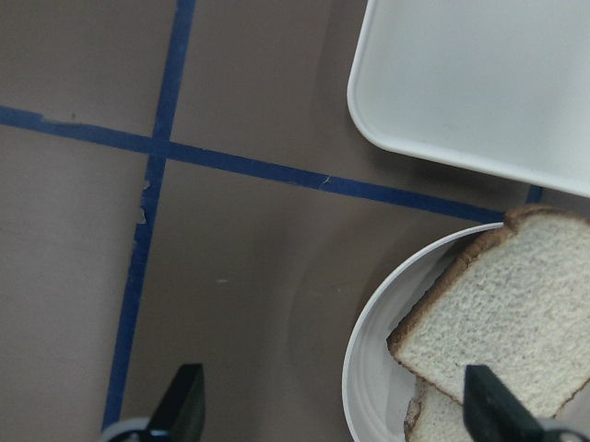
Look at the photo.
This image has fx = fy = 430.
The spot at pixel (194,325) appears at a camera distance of 26.8 centimetres.
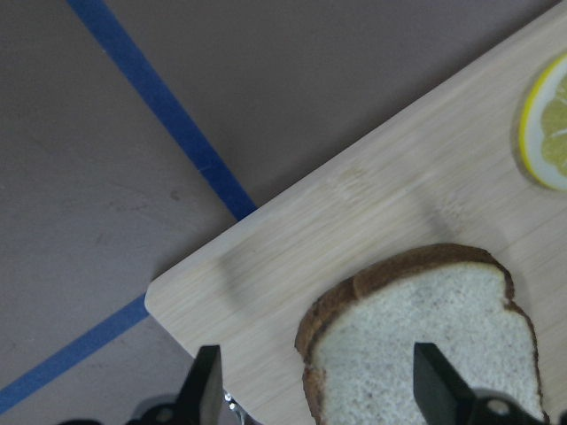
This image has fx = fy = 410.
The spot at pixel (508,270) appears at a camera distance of 18.2 centimetres.
